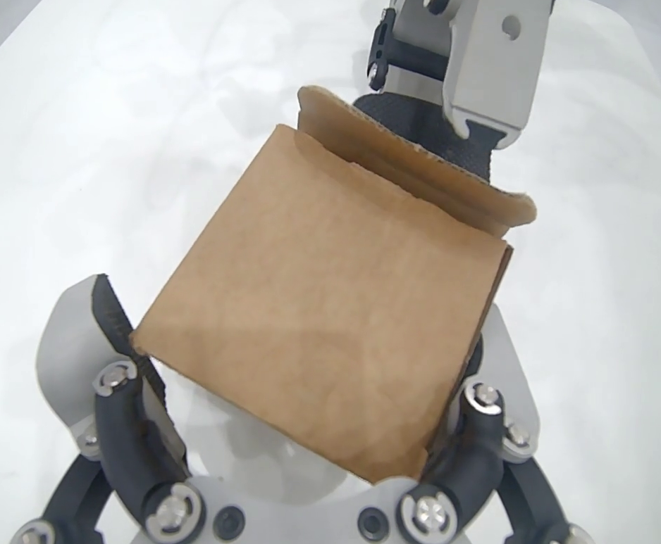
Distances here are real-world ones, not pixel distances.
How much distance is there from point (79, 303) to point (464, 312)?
0.362 ft

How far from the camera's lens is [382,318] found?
0.317 feet

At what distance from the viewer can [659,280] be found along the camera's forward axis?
0.787 feet

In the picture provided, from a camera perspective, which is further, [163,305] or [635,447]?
[635,447]

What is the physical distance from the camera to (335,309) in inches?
3.73

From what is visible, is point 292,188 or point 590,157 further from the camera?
point 590,157

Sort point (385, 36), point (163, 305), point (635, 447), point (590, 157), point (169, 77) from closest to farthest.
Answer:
point (163, 305)
point (385, 36)
point (635, 447)
point (169, 77)
point (590, 157)

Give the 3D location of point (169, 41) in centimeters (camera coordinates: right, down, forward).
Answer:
(-12.1, -17.5, 24.7)

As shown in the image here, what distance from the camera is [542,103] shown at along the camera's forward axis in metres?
0.300

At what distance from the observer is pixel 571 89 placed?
319 millimetres

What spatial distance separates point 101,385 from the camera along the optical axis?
7.5 centimetres

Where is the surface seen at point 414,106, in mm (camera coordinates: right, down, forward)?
(34, -67, 141)

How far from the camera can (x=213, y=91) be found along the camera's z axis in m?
0.232

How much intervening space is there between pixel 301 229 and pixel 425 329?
0.047 metres

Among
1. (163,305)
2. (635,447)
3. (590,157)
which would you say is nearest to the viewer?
(163,305)

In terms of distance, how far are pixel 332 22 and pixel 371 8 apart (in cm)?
4.8

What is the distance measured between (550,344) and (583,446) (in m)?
0.056

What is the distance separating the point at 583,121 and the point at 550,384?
24.4 centimetres

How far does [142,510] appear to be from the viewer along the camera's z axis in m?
0.058

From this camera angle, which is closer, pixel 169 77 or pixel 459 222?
pixel 459 222

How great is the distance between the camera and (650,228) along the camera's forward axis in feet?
0.856

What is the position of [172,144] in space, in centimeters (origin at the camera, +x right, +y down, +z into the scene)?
(-10.0, -8.1, 20.8)

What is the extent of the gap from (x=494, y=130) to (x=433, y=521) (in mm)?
84
